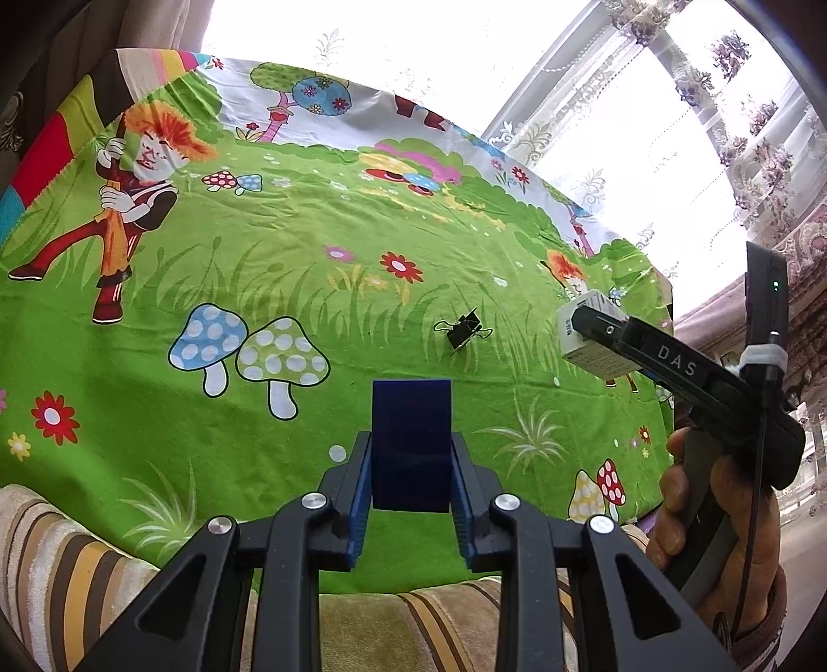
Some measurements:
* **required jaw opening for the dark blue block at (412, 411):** 1.1 inches
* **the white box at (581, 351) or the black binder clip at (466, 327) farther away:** the black binder clip
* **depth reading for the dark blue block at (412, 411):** 4.3 inches
